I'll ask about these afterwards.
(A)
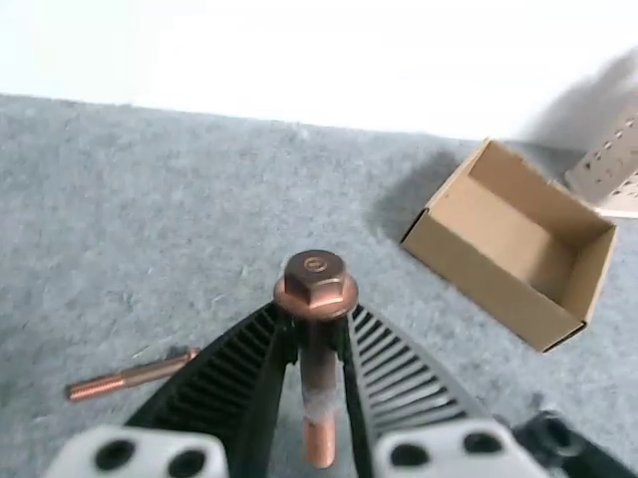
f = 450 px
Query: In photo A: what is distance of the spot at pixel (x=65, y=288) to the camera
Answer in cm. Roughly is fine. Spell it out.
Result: Twenty-nine centimetres
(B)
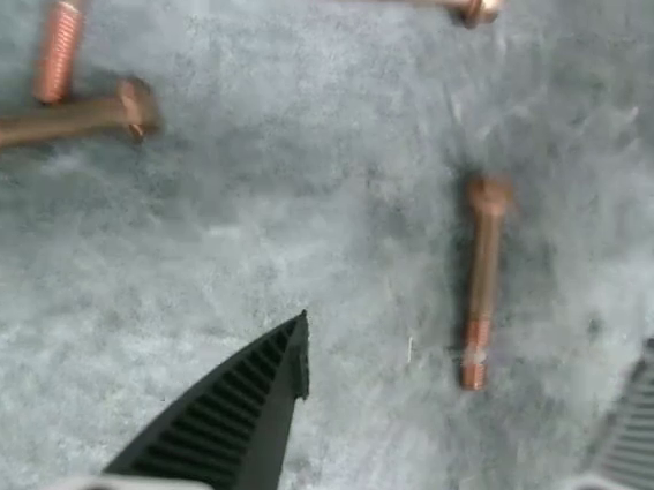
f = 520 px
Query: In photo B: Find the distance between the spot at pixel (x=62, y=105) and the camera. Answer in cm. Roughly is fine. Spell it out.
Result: Sixteen centimetres
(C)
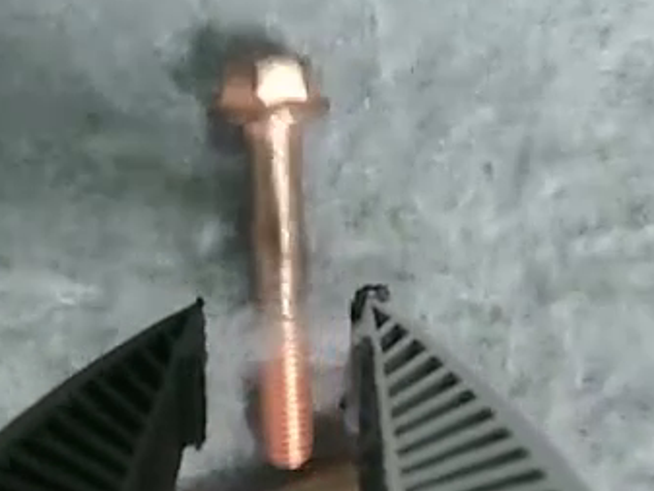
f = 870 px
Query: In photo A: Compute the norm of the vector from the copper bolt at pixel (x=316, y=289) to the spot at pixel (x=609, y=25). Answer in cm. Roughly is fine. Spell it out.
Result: Fifty centimetres
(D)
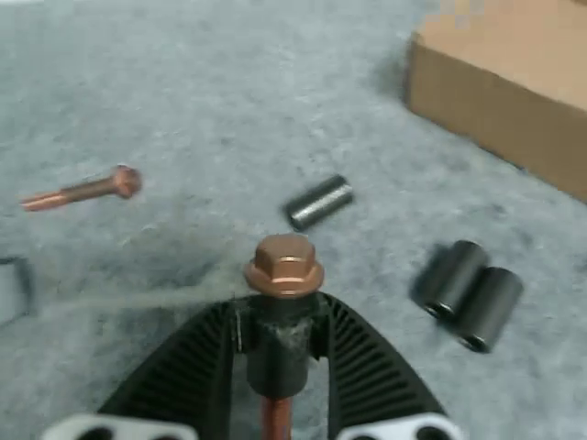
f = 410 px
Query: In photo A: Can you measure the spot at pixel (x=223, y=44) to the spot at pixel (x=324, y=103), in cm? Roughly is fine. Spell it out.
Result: Twelve centimetres
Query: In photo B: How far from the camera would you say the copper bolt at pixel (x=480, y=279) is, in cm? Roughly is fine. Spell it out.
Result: Eighteen centimetres
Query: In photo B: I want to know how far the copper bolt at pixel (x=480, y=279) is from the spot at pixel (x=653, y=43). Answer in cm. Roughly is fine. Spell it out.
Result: Twelve centimetres
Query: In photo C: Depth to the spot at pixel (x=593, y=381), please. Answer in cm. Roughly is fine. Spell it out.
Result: Sixteen centimetres
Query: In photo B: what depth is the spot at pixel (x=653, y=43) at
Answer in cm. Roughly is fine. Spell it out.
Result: Twenty centimetres
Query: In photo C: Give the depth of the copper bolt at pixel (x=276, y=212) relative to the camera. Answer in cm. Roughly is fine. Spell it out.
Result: Fifteen centimetres
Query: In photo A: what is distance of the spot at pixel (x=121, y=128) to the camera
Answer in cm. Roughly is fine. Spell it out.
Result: Thirty-nine centimetres
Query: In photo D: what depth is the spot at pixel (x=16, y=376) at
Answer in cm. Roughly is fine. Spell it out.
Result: Twenty-one centimetres
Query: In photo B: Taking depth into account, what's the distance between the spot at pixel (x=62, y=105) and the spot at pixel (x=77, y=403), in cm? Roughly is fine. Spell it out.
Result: Nine centimetres
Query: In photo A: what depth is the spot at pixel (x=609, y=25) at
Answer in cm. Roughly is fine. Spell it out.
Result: Forty-five centimetres
